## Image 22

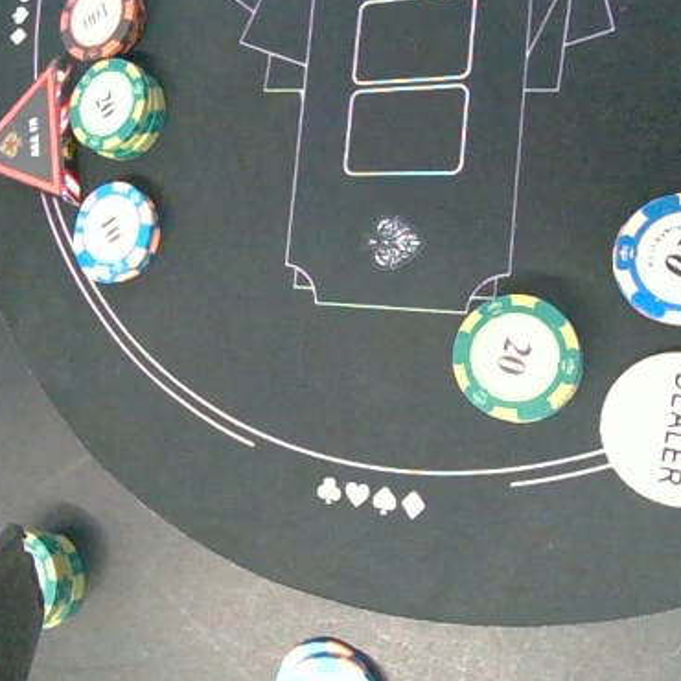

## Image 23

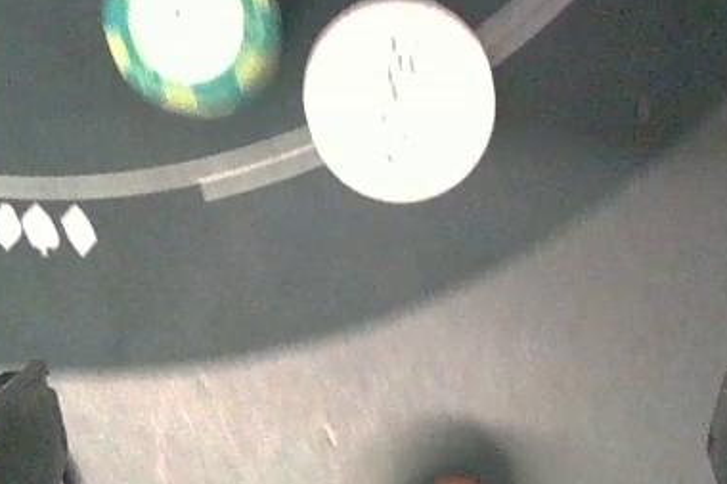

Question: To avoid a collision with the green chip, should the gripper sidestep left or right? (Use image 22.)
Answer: left

